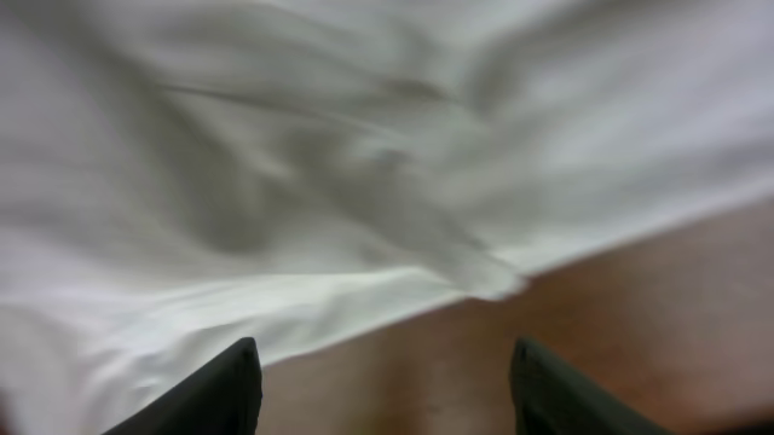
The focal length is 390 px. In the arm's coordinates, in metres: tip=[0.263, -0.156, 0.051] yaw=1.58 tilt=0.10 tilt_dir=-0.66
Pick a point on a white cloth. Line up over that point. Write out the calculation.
White cloth: at (283, 161)
Spot straight below the gripper: (396, 226)
Gap right in the picture ≈ -0.040 m
Gap up in the picture ≈ 0.025 m
Picture right, in the arm's axes = (cos(yaw), sin(yaw)) = (cos(1.58), sin(1.58)) = (-0.009, 1.000)
Picture up, in the arm's axes = (-sin(yaw), cos(yaw)) = (-1.000, -0.009)
Move = gap right × picture right + gap up × picture up = -0.040 × (-0.009, 1.000) + 0.025 × (-1.000, -0.009) = (-0.025, -0.040) m
Goal = tip + move = (0.263, -0.156) + (-0.025, -0.040) = (0.238, -0.196) m
Distance to move = √((-0.025)² + (-0.040)²) = 0.047 m
Lined up before the move (within 0.02 m)? 0.047 ≥ 0.02, so no
